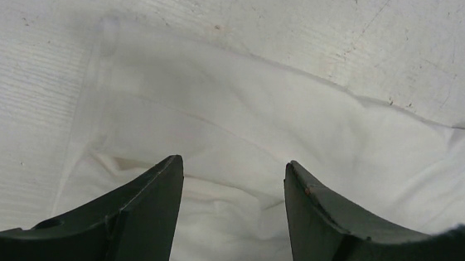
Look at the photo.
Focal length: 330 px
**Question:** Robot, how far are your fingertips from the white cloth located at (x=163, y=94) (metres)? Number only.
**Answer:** 0.101

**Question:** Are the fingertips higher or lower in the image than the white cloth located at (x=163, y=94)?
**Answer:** lower

